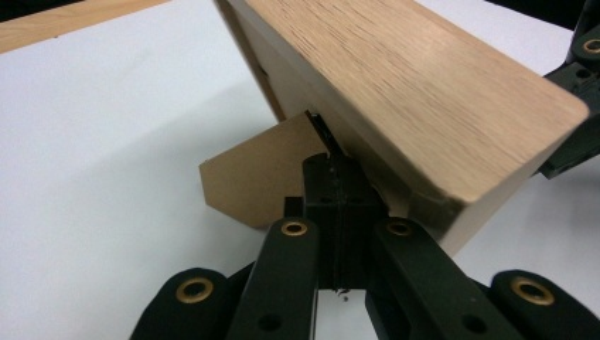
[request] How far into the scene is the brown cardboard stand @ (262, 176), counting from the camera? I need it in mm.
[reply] 134
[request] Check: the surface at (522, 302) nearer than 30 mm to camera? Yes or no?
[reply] No.
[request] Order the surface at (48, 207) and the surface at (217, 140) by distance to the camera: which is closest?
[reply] surface at (48, 207)
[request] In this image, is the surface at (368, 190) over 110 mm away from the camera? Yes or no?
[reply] No.
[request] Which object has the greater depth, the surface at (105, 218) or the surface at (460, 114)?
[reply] surface at (105, 218)
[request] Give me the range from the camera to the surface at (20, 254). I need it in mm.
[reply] 140
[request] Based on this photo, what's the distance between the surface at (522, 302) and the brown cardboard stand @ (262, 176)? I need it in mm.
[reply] 100
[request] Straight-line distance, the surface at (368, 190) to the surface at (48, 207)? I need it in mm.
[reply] 164
